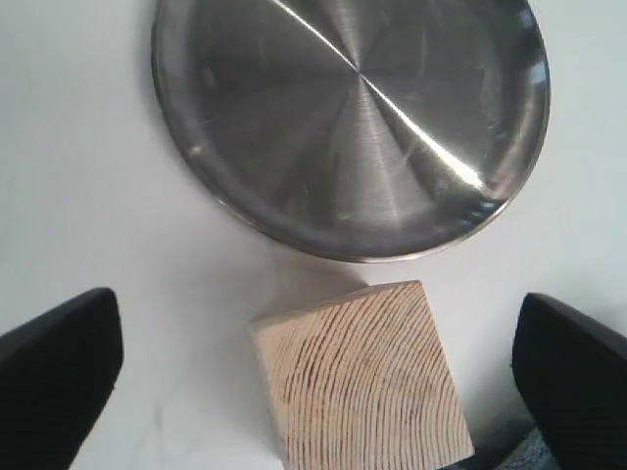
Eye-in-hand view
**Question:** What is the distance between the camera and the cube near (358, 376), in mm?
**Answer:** around 210mm

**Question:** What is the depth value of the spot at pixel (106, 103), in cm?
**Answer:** around 29.3cm

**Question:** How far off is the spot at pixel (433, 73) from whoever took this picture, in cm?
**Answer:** around 33.5cm

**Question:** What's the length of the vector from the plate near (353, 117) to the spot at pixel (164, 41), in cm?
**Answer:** around 12.8cm

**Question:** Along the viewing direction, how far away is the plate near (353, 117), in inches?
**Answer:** around 12.6in

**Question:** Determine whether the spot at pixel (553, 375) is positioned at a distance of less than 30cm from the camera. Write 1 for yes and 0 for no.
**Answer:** 1

